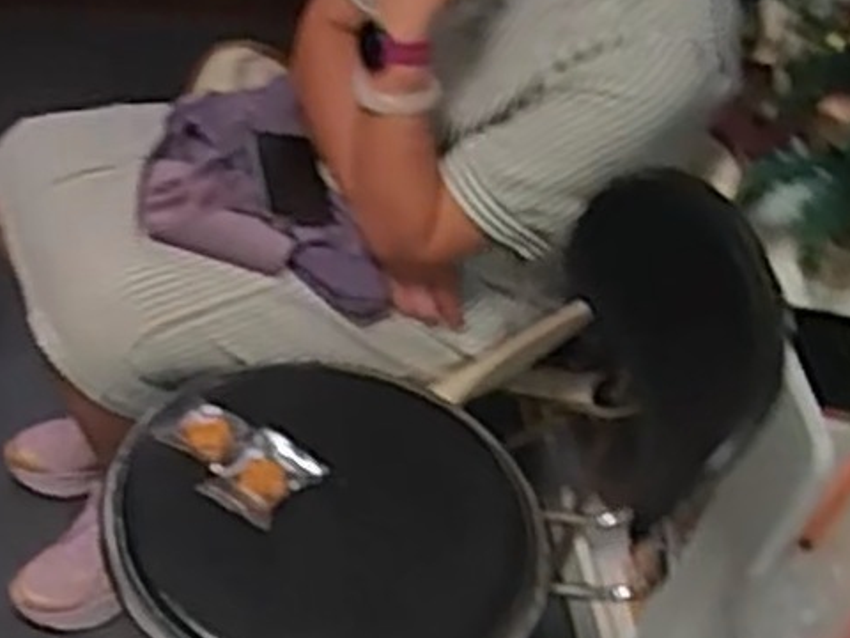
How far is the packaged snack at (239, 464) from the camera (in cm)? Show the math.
Opposite edges: (154, 428), (326, 476)
Actual span ≈ 15.1 cm
Span in pixels = √((326 − 154)² + (476 − 428)²) = 179 px
Focal length ≈ 1330 px
Distance = focal length × actual span ÷ span in pixels = 1330 × 15.1 ÷ 179 = 112.2 cm
